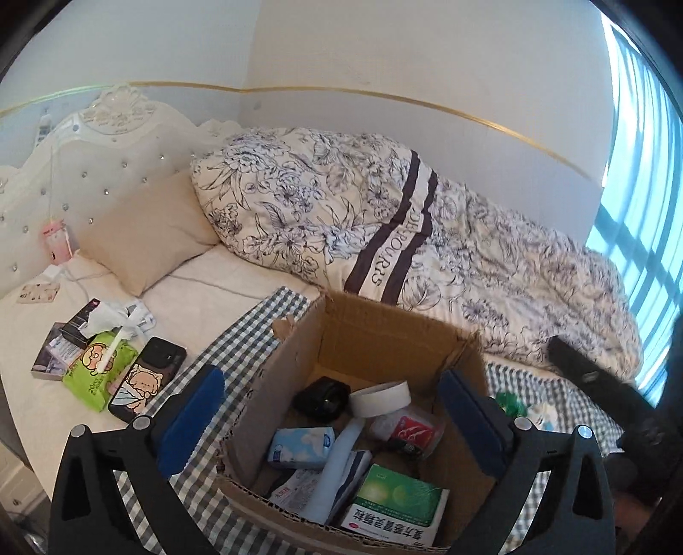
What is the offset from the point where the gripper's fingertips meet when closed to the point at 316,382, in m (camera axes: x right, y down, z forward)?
(-0.019, 0.088, 0.214)

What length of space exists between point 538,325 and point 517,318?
2.70 inches

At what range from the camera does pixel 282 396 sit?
0.904ft

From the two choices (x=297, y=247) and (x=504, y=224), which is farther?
(x=504, y=224)

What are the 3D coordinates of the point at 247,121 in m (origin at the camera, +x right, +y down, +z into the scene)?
(-0.481, -0.994, 1.231)

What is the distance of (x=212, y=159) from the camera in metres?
0.651

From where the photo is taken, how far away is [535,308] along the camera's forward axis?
0.519 meters

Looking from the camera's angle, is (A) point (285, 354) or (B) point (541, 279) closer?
(A) point (285, 354)

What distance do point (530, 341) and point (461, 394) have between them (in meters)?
0.537

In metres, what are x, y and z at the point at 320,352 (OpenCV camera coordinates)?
(-0.016, 0.092, 0.398)

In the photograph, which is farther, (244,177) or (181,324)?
(244,177)

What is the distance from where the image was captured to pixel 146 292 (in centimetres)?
48.2

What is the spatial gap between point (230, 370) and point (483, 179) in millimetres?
1213

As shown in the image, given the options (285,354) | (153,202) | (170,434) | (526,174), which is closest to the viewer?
(170,434)

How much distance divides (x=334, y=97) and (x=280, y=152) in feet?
2.171

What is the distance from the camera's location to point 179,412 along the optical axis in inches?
2.78

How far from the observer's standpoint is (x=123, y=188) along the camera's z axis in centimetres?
68.6

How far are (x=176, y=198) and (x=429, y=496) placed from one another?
0.852 metres

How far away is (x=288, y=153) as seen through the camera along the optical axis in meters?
0.699

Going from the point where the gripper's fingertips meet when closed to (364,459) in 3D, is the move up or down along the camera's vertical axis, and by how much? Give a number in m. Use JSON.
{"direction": "down", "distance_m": 0.145}

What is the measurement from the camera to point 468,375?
0.287m

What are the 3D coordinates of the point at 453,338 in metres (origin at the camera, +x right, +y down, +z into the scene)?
(0.161, 0.060, 0.316)

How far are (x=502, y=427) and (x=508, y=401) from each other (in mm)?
419

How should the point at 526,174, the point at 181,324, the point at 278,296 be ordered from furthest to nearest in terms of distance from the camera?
the point at 526,174 > the point at 278,296 > the point at 181,324

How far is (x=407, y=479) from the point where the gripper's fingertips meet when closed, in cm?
18.0

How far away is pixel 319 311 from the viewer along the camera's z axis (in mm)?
330

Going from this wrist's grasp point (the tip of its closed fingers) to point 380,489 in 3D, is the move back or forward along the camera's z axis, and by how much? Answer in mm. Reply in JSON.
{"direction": "forward", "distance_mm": 61}
